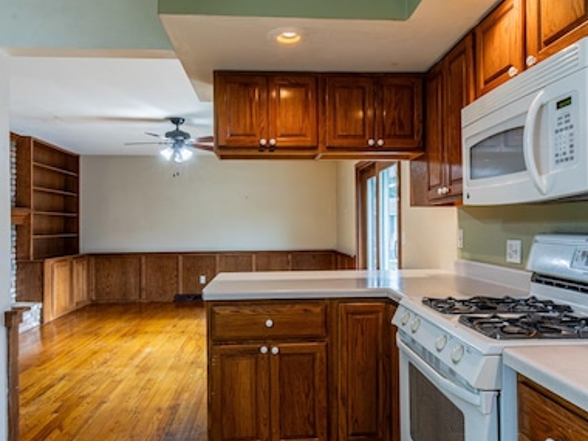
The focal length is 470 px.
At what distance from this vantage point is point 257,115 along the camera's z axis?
2.48 m

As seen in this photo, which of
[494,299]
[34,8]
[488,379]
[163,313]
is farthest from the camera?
[163,313]

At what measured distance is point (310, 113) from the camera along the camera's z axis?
99.1 inches

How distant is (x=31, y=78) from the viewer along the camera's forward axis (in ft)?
11.7

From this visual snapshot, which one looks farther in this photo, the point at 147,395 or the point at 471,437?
the point at 147,395

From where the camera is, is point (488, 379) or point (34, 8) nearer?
point (488, 379)

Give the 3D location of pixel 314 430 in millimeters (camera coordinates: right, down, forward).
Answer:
(98, 1014, 2248)

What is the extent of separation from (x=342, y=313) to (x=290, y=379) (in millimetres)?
406

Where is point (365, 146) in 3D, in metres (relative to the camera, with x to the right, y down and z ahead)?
(0.39, -0.40, 2.56)

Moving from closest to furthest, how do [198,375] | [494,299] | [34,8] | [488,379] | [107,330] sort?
1. [488,379]
2. [494,299]
3. [34,8]
4. [198,375]
5. [107,330]

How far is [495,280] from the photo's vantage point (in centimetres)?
229

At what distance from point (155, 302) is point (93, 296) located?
0.97 meters

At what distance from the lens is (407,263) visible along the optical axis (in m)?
3.53

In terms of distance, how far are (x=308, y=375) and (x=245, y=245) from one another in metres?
5.41

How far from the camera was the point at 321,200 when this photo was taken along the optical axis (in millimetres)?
7572

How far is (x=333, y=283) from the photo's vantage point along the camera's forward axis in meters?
2.46

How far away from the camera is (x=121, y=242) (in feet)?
24.5

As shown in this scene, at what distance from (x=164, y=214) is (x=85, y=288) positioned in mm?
1631

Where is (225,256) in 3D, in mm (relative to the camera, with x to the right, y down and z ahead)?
(-1092, 564, 7343)

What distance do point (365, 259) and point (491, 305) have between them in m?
3.71

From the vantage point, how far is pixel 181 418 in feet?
9.52

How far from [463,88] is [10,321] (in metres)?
2.38

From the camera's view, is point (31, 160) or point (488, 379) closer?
point (488, 379)
